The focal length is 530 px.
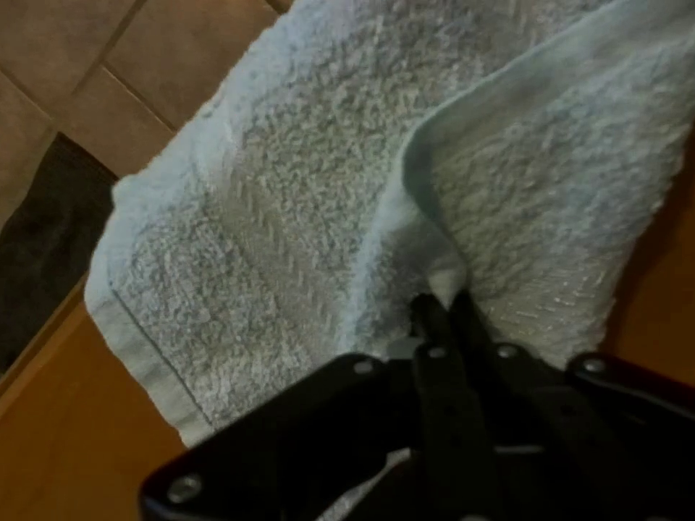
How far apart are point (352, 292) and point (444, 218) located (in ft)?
0.120

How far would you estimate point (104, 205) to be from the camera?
3.768ft

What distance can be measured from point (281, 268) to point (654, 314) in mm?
117

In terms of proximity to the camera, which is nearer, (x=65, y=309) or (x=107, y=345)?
(x=107, y=345)

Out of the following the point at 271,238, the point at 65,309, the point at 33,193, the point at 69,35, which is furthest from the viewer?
the point at 33,193

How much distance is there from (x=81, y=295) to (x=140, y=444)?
2.41 inches

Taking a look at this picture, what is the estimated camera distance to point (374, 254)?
0.159 metres

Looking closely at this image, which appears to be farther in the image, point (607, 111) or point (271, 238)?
point (271, 238)

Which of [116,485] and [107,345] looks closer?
[107,345]

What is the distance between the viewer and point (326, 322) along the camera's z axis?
174 mm

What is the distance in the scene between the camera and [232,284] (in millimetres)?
174

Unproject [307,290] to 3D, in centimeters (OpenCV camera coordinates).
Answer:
(-1.3, 1.0, 17.2)

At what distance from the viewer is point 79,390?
0.201 meters

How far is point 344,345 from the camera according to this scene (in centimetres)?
17.2

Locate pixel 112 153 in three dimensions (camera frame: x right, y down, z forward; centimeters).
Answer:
(-49.2, -22.5, 111.5)

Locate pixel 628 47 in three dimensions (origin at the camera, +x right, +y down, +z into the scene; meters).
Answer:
(0.074, -0.056, 0.139)

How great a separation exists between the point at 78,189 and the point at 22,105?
7.92 inches

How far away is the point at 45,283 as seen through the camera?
121.8cm

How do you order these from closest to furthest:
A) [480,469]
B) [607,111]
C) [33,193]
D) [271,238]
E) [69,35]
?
1. [480,469]
2. [607,111]
3. [271,238]
4. [69,35]
5. [33,193]

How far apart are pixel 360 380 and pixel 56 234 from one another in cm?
125.2

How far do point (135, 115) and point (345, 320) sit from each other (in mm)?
1061

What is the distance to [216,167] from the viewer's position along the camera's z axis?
0.164 metres

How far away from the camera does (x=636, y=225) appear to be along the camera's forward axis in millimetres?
150
